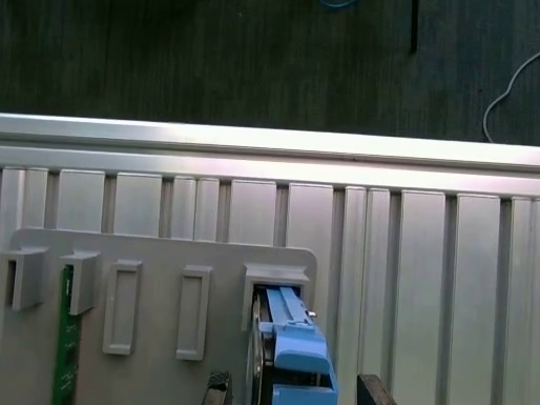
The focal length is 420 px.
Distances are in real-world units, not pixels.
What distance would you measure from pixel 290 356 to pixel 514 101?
1.253 m

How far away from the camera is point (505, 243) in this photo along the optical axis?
288mm

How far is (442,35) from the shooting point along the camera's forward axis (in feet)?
3.728

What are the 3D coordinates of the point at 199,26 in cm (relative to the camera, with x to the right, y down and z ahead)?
(-18.9, -46.8, 110.8)

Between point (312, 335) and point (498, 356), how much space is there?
21.8 cm

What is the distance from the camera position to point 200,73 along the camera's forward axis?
110.3 centimetres

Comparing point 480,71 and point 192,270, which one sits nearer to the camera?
point 192,270

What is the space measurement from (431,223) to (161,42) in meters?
1.011

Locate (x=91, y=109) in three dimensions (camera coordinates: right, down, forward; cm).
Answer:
(-46.9, -24.3, 109.0)

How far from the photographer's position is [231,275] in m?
0.273

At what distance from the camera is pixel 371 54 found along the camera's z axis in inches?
44.20

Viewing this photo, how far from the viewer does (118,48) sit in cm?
110.0

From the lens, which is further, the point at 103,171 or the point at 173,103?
the point at 173,103

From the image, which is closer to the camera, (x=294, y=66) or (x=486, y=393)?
(x=486, y=393)

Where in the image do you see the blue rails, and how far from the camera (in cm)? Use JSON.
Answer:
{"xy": [306, 395], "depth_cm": 12.5}

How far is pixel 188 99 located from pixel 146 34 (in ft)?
0.686

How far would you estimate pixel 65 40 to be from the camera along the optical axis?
1.099 metres

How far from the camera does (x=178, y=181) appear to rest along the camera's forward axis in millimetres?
281
